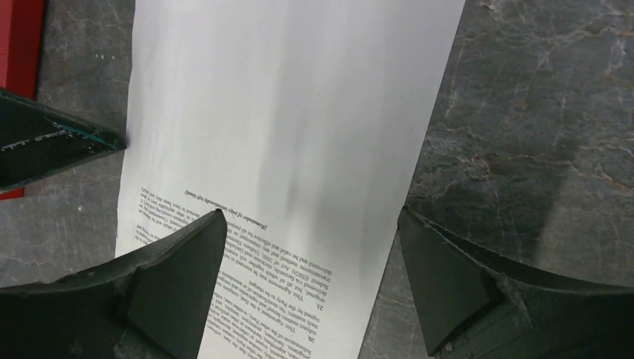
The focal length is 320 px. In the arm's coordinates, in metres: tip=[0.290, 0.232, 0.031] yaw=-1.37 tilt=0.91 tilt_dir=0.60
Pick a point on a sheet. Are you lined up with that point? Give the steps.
Sheet: at (285, 87)
Going straight down, the gripper lands at: (331, 209)
Error right in the picture ≈ -0.027 m
Error up in the picture ≈ 0.066 m
Picture right, in the arm's axes = (cos(yaw), sin(yaw)) = (cos(-1.37), sin(-1.37)) = (0.199, -0.980)
Picture up, in the arm's axes = (-sin(yaw), cos(yaw)) = (0.980, 0.199)
Move = error right × picture right + error up × picture up = -0.027 × (0.199, -0.980) + 0.066 × (0.980, 0.199) = (0.059, 0.040) m
New position = tip + move = (0.290, 0.232) + (0.059, 0.040) = (0.349, 0.272) m
Length of the move = √(0.059² + 0.040²) = 0.071 m
Lined up (within 0.02 m)? 0.071 ≥ 0.02, so no
